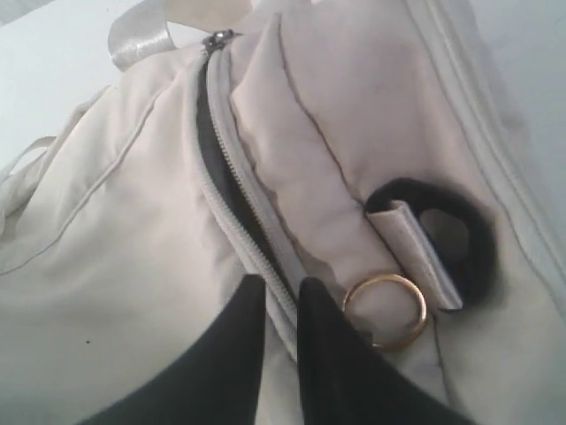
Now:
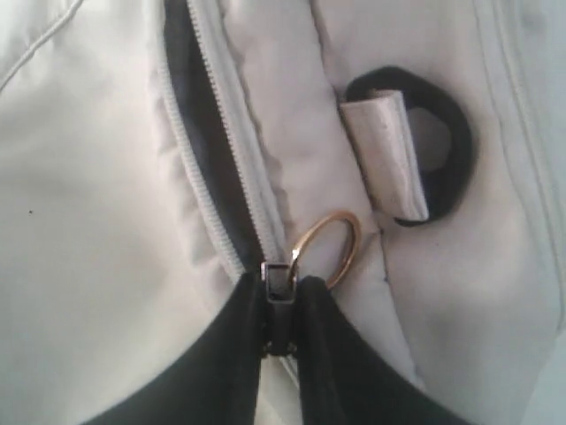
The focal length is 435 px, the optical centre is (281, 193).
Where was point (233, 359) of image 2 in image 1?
on the gripper
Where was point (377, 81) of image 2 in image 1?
[382, 191]
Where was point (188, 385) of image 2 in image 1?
on the gripper
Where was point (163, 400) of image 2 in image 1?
on the gripper
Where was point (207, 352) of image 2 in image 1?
on the gripper
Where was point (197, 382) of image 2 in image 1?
on the gripper
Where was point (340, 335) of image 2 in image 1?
on the gripper
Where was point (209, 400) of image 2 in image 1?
on the gripper
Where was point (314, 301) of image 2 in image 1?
on the gripper
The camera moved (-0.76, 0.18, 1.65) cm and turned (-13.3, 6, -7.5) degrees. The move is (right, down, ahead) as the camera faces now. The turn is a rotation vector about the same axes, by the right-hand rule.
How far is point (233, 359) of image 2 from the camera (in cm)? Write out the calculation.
Match in image 1: it moves with the camera, so can't triangulate
Estimated depth ≈ 7.7 cm
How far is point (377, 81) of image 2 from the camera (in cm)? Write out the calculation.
Match in image 1: (382, 191)
Lens distortion: small
Corrected for the turn = (382, 191) rotated by (13.3, -6, 7.5) degrees = (343, 100)
Shift in x = 343 - 377 = -34 px
Pixels from centre = 343 - 281 = 62 px
Depth = (focal length · move right - pixels from centre · move ahead) / shift = (435 · (-0.76) - 62 · 1.65) / (-34) = (-330.6 - 102.3) / (-34) = -432.9 / (-34) = 12.7 cm
